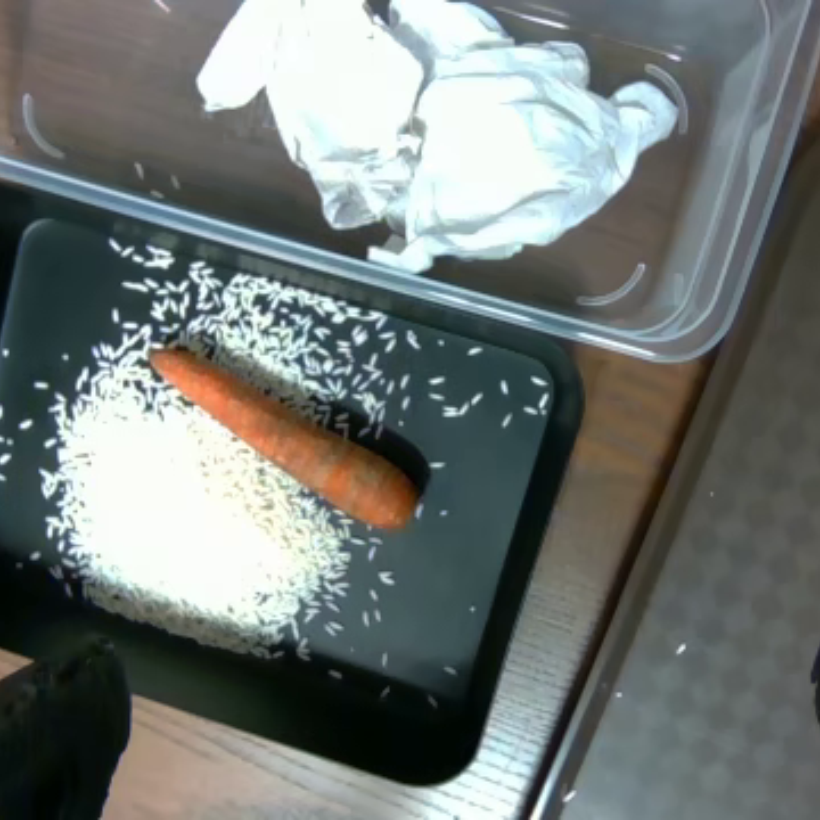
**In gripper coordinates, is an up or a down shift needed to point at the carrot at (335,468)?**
Shift down.

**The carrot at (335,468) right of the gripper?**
Nope

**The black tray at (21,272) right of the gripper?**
Nope

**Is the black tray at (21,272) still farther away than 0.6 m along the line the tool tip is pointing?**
Nope

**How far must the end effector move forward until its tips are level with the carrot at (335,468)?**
7.4 in ahead.

